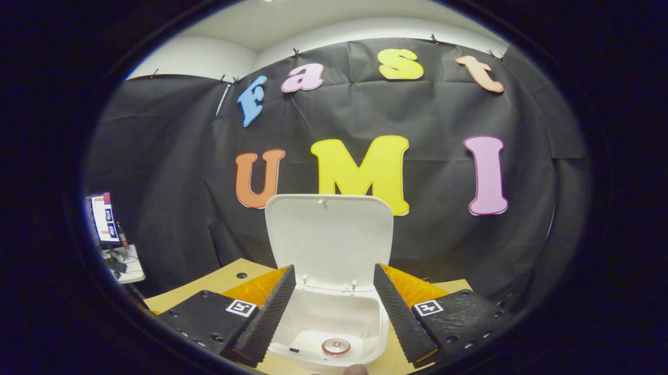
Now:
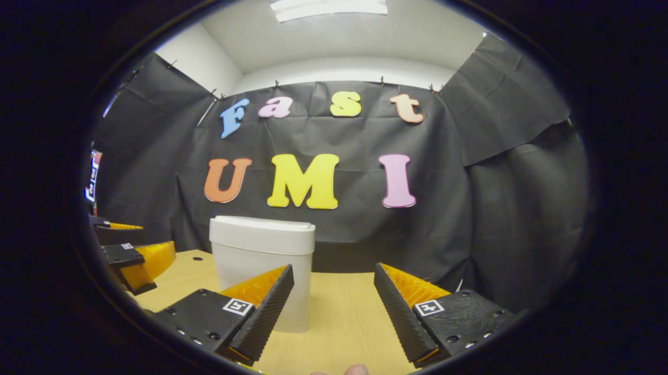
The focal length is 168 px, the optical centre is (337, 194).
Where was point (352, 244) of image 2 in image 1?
[424, 260]
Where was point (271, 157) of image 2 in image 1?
[310, 145]
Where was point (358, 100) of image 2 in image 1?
[414, 59]
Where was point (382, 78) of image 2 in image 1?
[433, 36]
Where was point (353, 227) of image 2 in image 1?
[428, 240]
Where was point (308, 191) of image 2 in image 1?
[368, 192]
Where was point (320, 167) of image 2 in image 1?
[381, 156]
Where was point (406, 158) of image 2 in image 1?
[499, 143]
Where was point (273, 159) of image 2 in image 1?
[313, 148]
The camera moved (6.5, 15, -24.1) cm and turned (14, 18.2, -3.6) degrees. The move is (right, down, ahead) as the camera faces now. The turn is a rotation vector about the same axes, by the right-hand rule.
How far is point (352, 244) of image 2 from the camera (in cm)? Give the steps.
In image 1: (424, 260)
Lens distortion: too large to triangulate
Depth ≈ 73.8 cm
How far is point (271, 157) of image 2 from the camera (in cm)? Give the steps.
In image 1: (310, 145)
Lens distortion: too large to triangulate
Depth ≈ 85.1 cm
